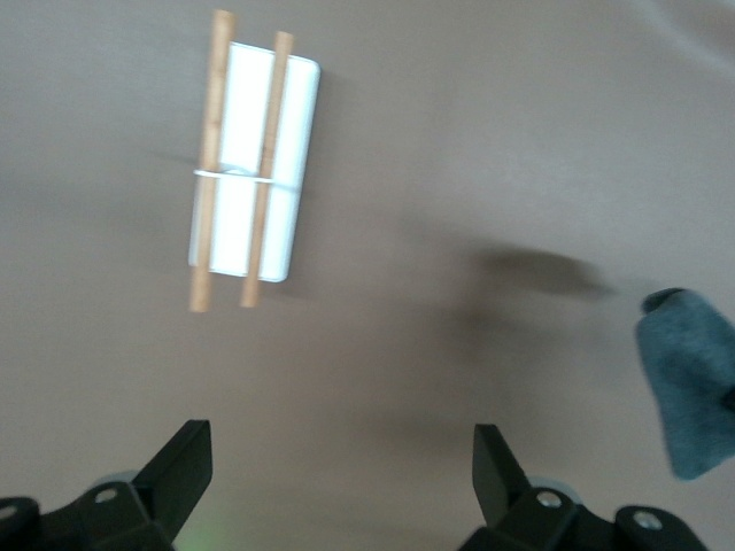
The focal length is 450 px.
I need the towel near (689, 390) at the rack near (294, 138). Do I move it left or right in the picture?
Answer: Left
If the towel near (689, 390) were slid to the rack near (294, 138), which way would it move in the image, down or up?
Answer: Up
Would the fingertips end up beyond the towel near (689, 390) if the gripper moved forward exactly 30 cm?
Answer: Yes
